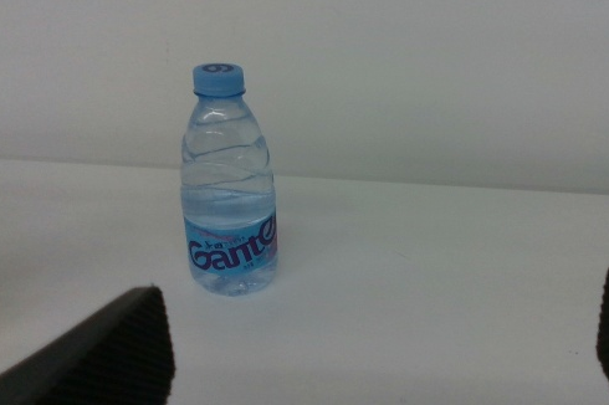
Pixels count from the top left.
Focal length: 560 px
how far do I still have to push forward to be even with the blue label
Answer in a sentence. It's 26.4 cm.
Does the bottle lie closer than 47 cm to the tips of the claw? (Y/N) Y
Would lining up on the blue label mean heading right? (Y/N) N
